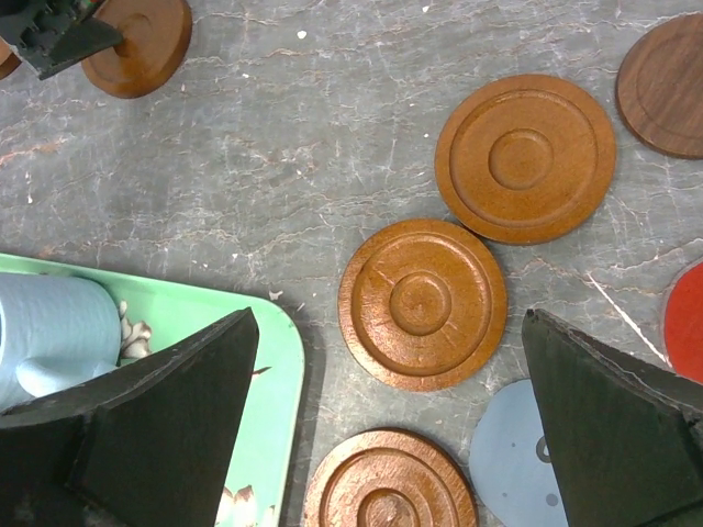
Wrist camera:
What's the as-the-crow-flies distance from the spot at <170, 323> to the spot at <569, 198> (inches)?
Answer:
11.7 in
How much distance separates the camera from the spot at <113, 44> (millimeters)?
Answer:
419 mm
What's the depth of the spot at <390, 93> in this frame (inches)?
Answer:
13.3 in
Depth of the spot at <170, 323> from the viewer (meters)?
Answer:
0.371 m
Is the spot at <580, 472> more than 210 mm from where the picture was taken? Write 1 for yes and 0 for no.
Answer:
0
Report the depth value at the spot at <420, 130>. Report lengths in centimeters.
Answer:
32.6 cm
